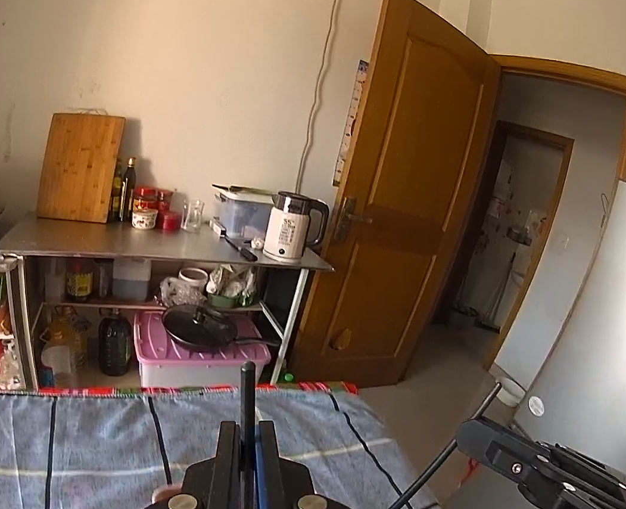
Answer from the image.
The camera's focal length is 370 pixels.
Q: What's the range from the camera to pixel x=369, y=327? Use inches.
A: 70.8 inches
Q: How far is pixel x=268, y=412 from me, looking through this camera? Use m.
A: 0.568 meters
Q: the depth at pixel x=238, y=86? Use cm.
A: 146.4 centimeters
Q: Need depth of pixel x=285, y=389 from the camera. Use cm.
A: 63.0 centimeters
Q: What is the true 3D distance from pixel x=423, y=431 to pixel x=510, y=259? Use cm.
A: 268.5 centimeters
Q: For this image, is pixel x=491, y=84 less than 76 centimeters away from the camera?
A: No
